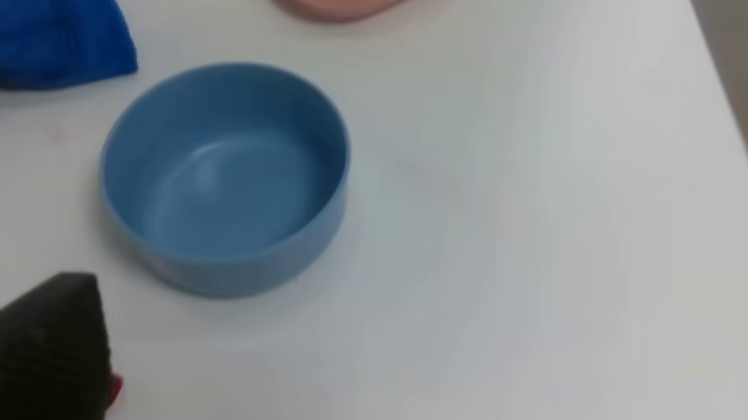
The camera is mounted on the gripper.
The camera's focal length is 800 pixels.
To get the blue bowl at <224, 169> centred in the shot as soon as possible, should the camera turn right or left? Answer in JSON. Answer: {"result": "left"}
If the blue bowl at <224, 169> is the target, which direction of camera turn would worsen the aim, right or left? Answer in JSON. Answer: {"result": "right"}
